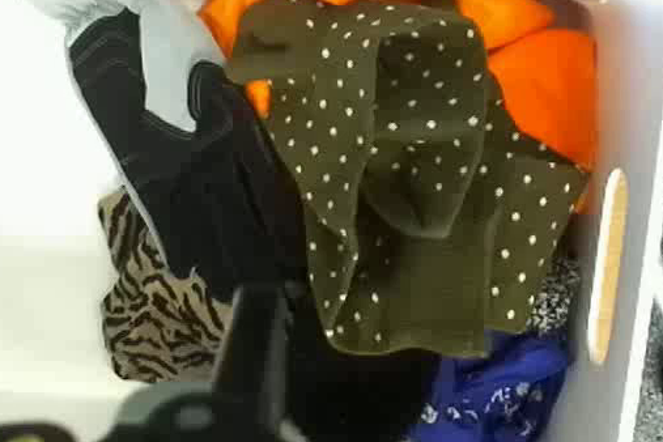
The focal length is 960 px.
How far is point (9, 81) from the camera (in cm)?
56.2
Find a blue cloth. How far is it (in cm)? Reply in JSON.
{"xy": [496, 400], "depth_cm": 53.8}
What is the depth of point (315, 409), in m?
0.54
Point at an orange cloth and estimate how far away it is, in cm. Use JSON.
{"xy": [548, 94], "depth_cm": 50.7}
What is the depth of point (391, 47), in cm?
47.4
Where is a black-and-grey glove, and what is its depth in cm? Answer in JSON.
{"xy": [179, 143], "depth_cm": 52.7}
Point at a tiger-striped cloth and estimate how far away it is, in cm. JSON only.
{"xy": [156, 307], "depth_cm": 55.6}
